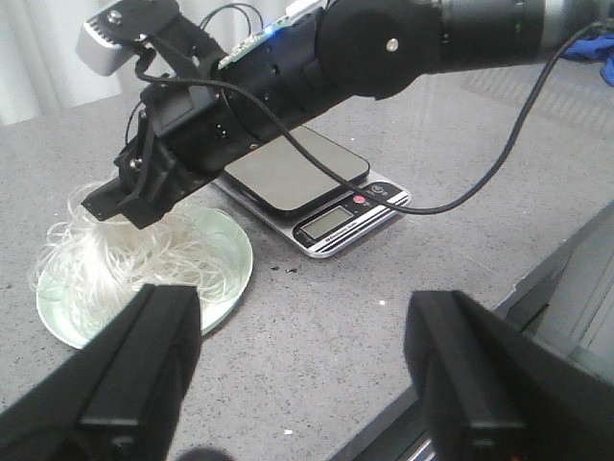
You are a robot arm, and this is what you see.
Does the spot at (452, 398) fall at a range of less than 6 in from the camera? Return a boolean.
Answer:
true
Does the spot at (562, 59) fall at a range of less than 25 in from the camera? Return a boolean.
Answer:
false
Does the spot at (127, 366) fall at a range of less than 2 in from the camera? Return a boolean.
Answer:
false
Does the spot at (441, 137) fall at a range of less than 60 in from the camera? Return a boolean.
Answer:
true
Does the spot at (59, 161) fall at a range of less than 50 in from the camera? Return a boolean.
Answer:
true
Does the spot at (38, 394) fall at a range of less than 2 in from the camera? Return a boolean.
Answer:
false
